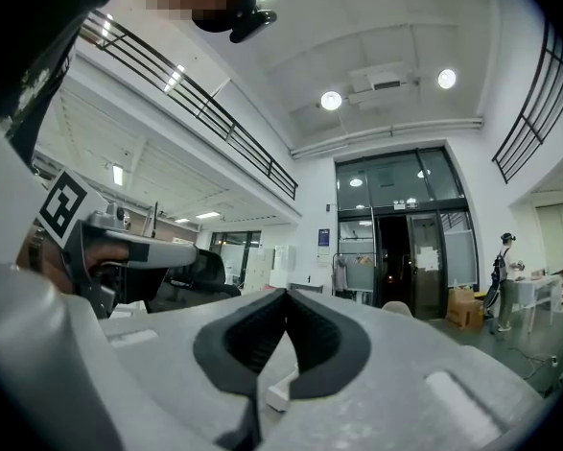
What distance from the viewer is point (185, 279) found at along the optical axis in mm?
537

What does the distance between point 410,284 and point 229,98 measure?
19.664 ft

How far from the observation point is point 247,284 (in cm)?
401.9

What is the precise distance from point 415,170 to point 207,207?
610.6cm

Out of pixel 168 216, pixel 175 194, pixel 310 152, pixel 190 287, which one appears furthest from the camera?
pixel 168 216

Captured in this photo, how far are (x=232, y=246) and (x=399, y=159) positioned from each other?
6551 millimetres

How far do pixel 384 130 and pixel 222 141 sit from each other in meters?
4.111

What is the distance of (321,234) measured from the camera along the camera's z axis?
3.721 m

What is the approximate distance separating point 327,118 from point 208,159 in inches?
168.37

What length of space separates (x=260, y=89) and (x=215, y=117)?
1.953 m

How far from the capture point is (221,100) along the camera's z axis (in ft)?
7.847

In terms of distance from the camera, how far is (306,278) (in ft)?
11.724

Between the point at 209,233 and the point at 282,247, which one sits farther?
the point at 209,233

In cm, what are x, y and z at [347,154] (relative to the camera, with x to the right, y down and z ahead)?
(205.8, -218.1, 398.1)

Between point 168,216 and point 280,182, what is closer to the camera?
point 280,182

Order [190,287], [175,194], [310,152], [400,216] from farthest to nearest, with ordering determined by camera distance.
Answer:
[310,152] > [175,194] > [400,216] > [190,287]

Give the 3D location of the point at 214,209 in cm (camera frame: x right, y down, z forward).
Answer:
(-216.2, -49.7, 442.1)

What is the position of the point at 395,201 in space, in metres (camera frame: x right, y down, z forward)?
(2.990, -0.614, 3.183)

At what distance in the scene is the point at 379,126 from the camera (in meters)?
3.444

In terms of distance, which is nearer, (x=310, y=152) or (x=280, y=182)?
(x=280, y=182)

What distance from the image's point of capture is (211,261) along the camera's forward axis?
2.107ft

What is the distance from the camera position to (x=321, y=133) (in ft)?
15.106

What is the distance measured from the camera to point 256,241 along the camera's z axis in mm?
5195
